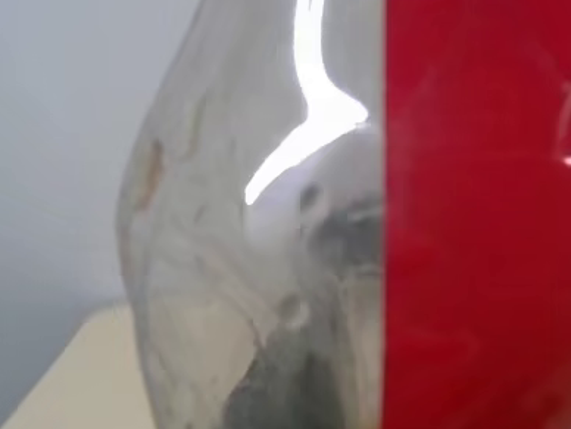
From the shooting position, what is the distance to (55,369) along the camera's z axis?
0.552 meters

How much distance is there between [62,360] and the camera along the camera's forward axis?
0.565 meters

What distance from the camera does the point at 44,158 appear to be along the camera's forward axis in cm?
54.6

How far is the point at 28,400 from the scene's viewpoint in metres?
0.519

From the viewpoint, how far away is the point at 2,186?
560 mm
